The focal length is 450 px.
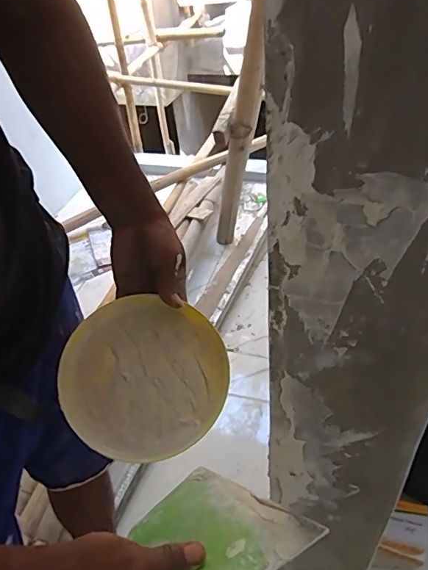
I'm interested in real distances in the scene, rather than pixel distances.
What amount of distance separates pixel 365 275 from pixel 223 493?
27.9 cm

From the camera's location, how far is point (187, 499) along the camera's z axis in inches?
17.41

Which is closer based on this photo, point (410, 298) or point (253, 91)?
point (410, 298)

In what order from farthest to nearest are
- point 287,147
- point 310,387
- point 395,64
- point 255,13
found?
point 255,13 → point 310,387 → point 287,147 → point 395,64

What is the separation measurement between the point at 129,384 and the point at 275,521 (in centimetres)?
20.8

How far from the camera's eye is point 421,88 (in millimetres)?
191

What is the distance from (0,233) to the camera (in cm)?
38.4

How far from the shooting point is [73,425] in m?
0.462

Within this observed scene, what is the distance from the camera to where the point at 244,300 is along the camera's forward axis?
66.95 inches

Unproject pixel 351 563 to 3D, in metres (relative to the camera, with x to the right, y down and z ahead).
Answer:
(0.172, 0.347, 0.557)

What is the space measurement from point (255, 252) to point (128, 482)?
0.952m

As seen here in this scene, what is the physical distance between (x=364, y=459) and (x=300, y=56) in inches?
13.13

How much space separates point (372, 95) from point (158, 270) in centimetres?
35.7

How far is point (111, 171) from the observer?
1.618 feet

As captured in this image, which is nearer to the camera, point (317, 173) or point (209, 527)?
point (317, 173)

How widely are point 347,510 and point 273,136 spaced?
405 mm

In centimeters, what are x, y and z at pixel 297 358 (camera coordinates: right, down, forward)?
(6.0, 5.3, 32.5)

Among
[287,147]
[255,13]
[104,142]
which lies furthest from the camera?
[255,13]

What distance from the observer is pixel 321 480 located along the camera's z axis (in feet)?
1.420

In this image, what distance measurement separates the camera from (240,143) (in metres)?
1.615

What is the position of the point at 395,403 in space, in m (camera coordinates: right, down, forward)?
(0.135, 0.088, 0.332)

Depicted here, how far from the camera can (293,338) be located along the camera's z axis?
312mm

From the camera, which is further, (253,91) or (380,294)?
(253,91)
